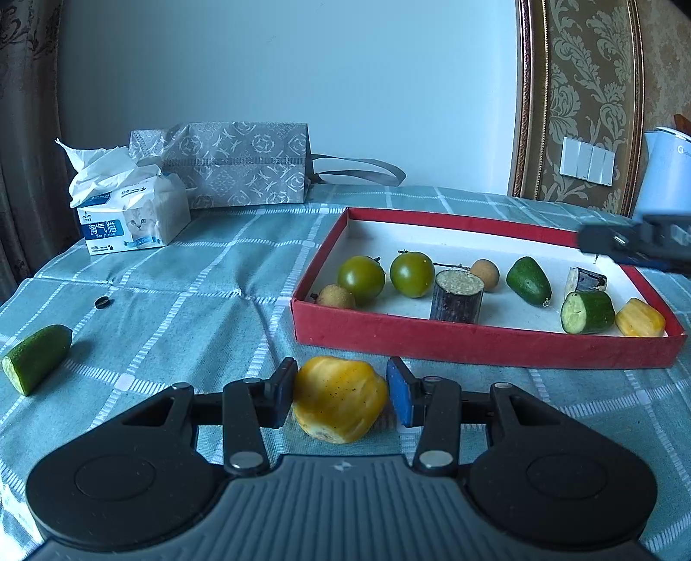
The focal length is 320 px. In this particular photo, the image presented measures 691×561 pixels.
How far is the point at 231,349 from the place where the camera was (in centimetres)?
19.8

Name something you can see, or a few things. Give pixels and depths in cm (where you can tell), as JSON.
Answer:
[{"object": "tissue pack", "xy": [134, 216], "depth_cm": 30.9}, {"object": "small black ring", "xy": [103, 302]}, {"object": "grey patterned bag", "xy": [233, 164], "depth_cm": 42.2}, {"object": "red tray", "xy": [475, 341], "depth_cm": 17.0}]

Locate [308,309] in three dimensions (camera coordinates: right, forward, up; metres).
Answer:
(-0.020, 0.184, -0.012)

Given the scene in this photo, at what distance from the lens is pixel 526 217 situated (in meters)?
0.45

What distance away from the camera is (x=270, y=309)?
0.782 ft

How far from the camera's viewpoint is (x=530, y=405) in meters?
0.08

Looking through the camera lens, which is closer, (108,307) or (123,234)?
(108,307)

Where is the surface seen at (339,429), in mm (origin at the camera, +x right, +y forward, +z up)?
(-2, 125, -58)

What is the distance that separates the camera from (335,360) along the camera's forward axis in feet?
0.45

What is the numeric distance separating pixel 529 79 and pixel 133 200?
0.71 meters

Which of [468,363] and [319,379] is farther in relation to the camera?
[468,363]

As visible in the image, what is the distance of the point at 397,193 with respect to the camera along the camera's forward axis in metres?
0.51

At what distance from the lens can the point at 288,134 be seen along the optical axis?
1.317 feet

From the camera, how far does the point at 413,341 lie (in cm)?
17.9

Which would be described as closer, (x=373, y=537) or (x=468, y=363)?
(x=373, y=537)

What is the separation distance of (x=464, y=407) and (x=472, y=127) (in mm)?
714

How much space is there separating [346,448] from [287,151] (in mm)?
393

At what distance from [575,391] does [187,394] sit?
0.696 ft
